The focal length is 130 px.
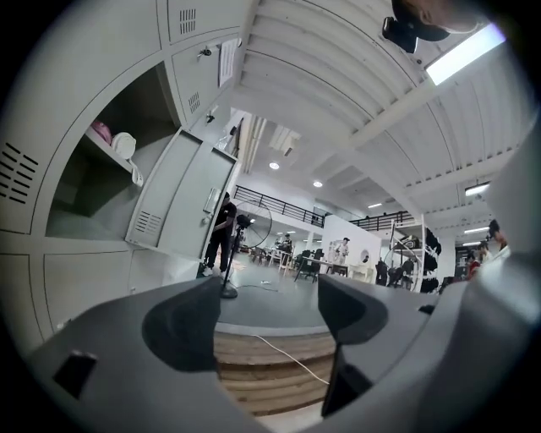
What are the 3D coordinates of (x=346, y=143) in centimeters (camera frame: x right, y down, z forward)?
(112.4, -109.7, 159.1)

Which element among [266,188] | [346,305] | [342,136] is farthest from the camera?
[266,188]

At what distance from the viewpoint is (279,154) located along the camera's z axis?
463.0 cm

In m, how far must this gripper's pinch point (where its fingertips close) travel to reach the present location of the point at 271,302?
1.930

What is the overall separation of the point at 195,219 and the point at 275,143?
188.50 inches

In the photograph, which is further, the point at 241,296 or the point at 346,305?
the point at 241,296

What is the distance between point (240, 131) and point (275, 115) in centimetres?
340.4

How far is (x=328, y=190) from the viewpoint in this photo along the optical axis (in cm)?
509.6

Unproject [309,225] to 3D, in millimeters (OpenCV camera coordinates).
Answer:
(1588, 355, 5066)

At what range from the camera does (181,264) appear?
2.066 feet

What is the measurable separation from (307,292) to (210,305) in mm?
2878

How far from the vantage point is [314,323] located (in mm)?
1245

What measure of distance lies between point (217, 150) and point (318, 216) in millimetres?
5293

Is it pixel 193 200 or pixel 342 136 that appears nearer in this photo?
pixel 193 200

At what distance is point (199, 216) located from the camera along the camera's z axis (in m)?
0.407

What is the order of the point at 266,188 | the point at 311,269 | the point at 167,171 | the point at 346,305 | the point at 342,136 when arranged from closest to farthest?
the point at 346,305 → the point at 167,171 → the point at 342,136 → the point at 311,269 → the point at 266,188

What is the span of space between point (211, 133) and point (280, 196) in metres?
4.704

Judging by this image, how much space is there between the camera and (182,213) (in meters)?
0.369

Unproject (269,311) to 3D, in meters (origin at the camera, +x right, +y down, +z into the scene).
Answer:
(-0.020, 1.175, 1.364)

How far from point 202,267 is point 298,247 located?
3.862 meters

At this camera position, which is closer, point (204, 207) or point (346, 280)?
point (346, 280)

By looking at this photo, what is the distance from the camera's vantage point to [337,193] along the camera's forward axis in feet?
16.783

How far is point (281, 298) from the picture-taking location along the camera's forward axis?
1.863 meters

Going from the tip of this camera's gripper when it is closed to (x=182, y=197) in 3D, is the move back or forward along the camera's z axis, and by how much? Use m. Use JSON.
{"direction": "forward", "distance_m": 0.259}

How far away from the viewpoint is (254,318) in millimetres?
1157

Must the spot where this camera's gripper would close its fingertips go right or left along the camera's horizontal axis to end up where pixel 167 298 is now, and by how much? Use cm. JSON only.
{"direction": "left", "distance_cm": 5.3}

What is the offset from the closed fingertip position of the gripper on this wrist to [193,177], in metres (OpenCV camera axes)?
(-0.275, -0.190, 0.280)
